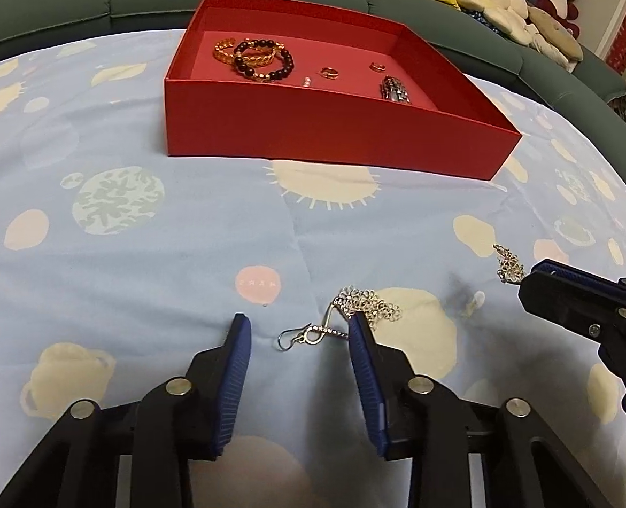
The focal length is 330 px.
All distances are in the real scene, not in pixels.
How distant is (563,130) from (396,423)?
608 millimetres

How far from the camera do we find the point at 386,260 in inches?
6.42

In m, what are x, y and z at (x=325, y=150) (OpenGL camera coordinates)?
(0.007, 0.061, -0.189)

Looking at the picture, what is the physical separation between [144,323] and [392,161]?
0.171 meters

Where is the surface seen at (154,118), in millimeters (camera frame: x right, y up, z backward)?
(-104, 89, -188)

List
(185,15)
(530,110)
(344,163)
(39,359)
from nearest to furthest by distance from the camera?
1. (39,359)
2. (344,163)
3. (530,110)
4. (185,15)

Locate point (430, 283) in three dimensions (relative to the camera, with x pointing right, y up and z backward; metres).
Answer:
(0.059, -0.015, -0.161)

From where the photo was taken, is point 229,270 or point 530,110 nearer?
point 229,270

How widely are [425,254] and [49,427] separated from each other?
0.193 m

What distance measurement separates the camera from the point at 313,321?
135 millimetres

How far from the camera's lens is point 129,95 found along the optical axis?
19.8cm

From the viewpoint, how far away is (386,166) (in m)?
0.208

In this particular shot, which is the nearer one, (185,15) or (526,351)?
(526,351)

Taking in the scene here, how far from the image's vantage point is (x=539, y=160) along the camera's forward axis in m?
0.300

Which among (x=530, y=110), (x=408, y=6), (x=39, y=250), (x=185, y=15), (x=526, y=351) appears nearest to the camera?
(x=39, y=250)

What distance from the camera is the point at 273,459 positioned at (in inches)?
3.93

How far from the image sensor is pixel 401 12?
30.39 inches

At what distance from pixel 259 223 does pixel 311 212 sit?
29 mm

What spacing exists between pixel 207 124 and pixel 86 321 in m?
0.113

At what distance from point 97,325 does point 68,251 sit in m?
0.042

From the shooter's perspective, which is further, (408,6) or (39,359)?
(408,6)

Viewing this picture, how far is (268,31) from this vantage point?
0.312 m

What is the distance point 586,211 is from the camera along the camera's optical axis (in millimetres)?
270
